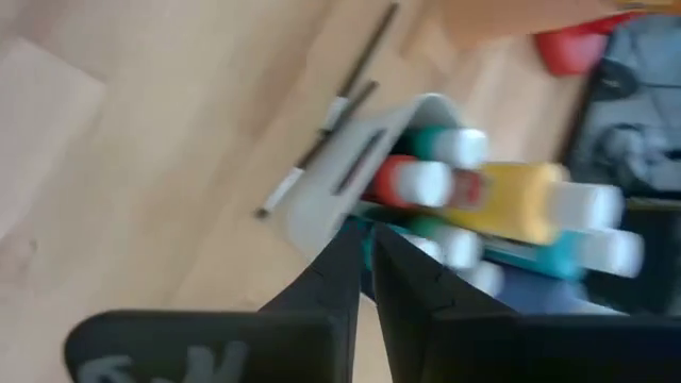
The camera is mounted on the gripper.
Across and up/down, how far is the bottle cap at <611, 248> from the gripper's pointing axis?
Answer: You'd move 15.4 centimetres to the right and 4.7 centimetres down.
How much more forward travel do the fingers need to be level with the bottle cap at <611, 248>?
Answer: The bottle cap at <611, 248>: 8.5 centimetres.
